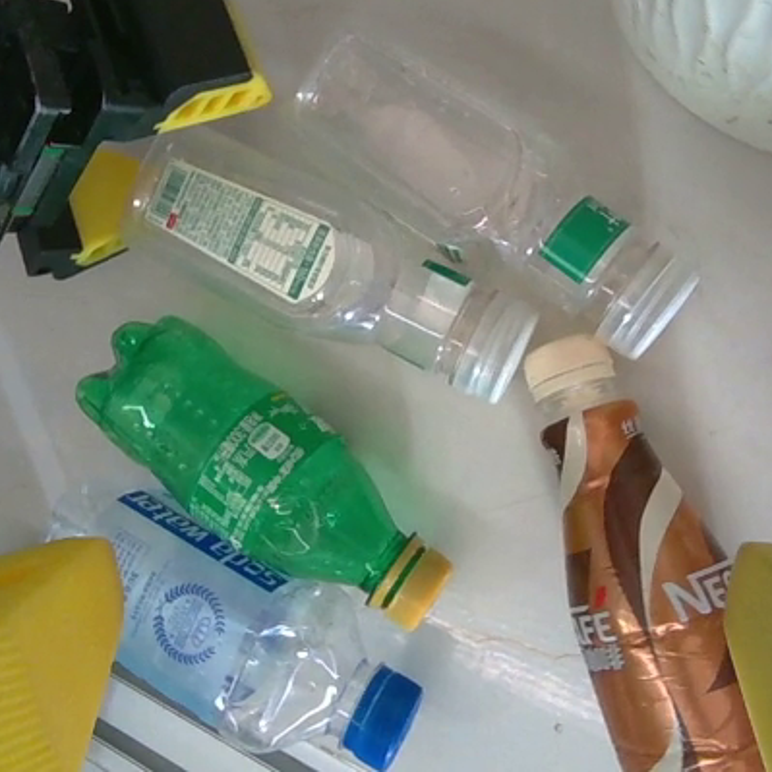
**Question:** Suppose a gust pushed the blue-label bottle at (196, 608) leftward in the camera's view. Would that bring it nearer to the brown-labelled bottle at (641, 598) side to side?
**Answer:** No

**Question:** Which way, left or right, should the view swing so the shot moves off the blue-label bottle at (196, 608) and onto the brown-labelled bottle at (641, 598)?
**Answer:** Right

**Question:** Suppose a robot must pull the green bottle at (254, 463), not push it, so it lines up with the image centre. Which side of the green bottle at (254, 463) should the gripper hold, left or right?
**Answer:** Right

